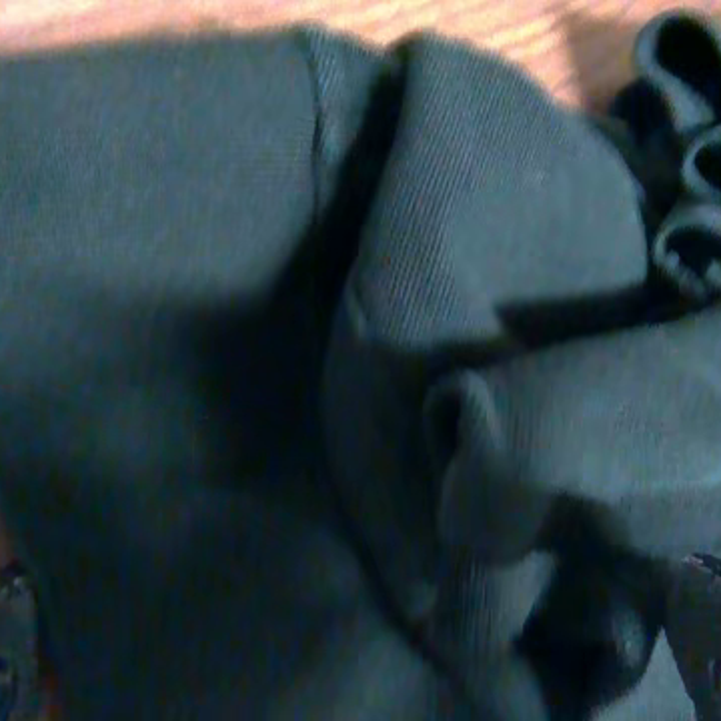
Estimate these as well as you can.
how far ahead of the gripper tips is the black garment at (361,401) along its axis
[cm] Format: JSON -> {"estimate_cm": 2.6}
